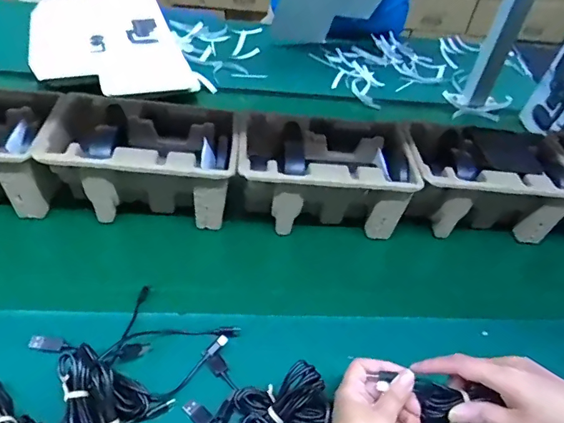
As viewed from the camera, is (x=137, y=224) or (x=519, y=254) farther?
(x=519, y=254)

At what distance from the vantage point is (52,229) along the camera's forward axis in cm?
59.3

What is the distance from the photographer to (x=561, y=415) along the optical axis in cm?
35.5

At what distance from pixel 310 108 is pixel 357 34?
0.988 ft

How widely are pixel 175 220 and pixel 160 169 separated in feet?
0.312

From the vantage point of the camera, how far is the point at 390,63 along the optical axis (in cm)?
101.2

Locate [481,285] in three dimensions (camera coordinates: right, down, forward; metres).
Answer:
(0.300, 0.112, 0.687)

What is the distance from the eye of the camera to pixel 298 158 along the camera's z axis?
1.884 ft

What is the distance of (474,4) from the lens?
1655 mm

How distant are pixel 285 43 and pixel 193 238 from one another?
61.7 centimetres

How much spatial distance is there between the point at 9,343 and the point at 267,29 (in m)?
0.820

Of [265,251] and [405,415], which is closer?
[405,415]

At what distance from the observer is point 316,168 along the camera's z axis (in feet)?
1.790

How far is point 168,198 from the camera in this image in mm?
599

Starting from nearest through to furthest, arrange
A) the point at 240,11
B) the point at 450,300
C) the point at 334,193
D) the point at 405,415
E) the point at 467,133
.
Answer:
the point at 405,415 → the point at 334,193 → the point at 467,133 → the point at 450,300 → the point at 240,11

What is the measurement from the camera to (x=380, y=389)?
420mm

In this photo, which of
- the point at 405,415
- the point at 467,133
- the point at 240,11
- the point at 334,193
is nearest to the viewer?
the point at 405,415

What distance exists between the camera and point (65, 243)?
596mm

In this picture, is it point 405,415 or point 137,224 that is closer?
point 405,415

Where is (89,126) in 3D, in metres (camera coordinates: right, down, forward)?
(-0.239, -0.106, 0.565)

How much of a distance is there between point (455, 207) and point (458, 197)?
0.074 ft

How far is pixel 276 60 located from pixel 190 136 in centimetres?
52.0

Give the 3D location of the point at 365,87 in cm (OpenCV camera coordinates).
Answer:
(16.6, -24.9, 90.9)
